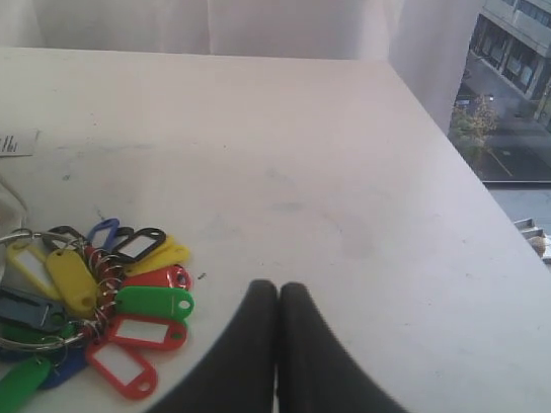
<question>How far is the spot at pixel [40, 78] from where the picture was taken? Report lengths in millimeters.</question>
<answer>611</answer>
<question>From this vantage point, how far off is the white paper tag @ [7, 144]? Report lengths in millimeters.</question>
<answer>484</answer>
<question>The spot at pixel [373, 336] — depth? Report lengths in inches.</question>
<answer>12.5</answer>
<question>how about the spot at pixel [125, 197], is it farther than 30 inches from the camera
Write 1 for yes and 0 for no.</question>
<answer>0</answer>
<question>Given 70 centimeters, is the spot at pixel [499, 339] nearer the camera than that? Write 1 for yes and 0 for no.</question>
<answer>1</answer>
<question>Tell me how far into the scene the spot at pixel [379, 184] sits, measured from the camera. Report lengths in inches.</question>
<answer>18.1</answer>
